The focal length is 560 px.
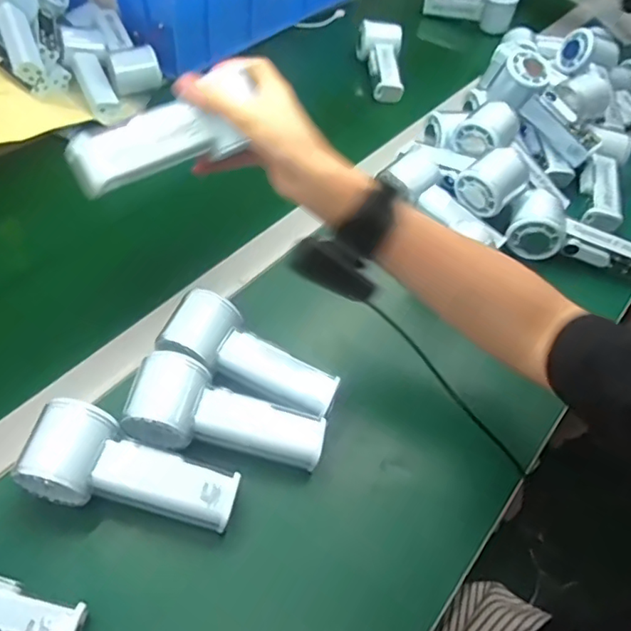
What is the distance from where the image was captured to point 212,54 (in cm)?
77.0

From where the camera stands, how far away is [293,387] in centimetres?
46.8

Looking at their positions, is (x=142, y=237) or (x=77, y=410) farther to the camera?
(x=142, y=237)

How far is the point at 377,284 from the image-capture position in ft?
1.45

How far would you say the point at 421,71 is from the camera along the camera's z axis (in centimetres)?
115.5

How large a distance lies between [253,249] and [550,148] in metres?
0.41

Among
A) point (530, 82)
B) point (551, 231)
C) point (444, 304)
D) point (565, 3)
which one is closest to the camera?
point (444, 304)

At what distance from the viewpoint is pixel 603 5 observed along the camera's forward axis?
3.549 ft

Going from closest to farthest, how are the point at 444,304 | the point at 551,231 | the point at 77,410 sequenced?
the point at 77,410
the point at 444,304
the point at 551,231

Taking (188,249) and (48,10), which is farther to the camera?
(48,10)

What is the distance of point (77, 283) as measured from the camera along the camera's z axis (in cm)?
60.2

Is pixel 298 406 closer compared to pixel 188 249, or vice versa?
pixel 298 406

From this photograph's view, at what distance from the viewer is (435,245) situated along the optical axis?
0.42 m

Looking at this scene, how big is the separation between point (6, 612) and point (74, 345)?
1.007 ft

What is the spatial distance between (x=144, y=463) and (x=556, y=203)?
19.68 inches

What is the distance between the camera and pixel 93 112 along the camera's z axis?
2.248 ft

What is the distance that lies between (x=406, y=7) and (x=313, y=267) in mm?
899

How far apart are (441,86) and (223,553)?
104.6cm

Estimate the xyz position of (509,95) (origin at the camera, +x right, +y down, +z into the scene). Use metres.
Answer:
(0.241, -0.274, 0.689)

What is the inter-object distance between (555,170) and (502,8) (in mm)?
431

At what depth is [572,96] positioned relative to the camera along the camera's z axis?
0.69 meters

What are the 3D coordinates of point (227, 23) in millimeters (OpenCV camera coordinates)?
(-127, -420, 772)

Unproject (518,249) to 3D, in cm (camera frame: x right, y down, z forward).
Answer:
(22.2, -7.4, 62.5)
